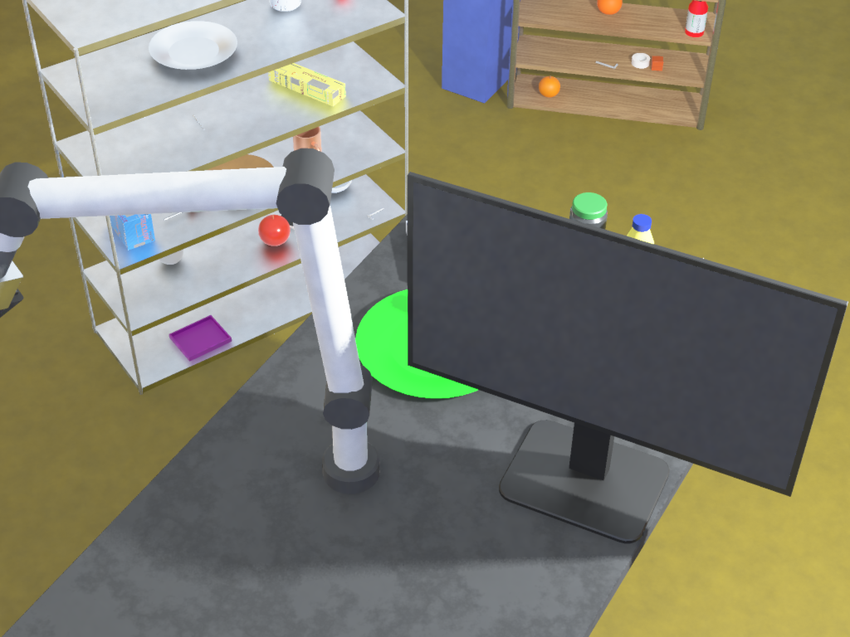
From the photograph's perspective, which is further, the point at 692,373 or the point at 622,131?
the point at 622,131

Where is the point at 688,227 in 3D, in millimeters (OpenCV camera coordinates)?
(710, -245, 3803)

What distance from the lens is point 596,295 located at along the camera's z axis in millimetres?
1830

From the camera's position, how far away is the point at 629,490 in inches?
81.13

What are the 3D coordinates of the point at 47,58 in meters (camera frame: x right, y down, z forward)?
(-1.167, -0.805, 4.368)

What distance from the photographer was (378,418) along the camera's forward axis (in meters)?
2.173

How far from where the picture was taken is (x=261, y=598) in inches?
76.04

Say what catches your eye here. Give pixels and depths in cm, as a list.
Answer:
- monitor (613, 353): 188.5 cm

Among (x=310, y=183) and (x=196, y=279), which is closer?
(x=310, y=183)

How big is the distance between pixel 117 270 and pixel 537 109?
1.590 metres

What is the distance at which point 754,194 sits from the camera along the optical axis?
3.908 metres

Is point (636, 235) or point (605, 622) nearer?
point (636, 235)

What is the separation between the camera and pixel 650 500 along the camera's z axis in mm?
2048

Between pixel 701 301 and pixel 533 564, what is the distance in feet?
1.533

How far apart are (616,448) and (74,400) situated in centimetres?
164.3

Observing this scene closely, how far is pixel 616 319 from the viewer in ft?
6.044

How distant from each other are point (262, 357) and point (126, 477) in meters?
0.469

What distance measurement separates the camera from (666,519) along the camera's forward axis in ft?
10.119
